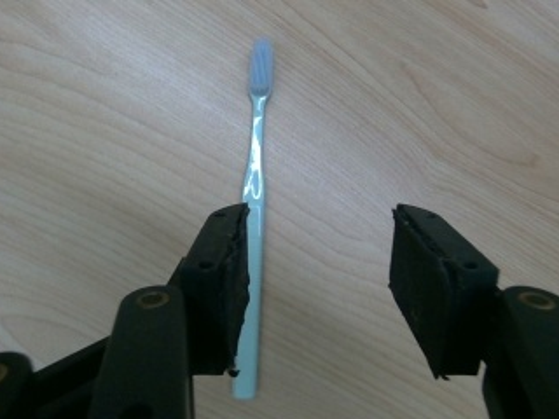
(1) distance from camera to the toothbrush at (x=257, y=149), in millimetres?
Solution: 203 millimetres.
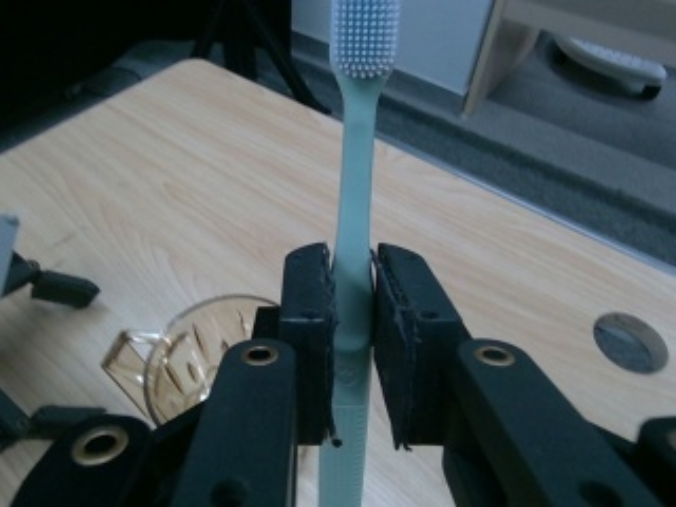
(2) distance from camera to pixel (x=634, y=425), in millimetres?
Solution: 301 millimetres.
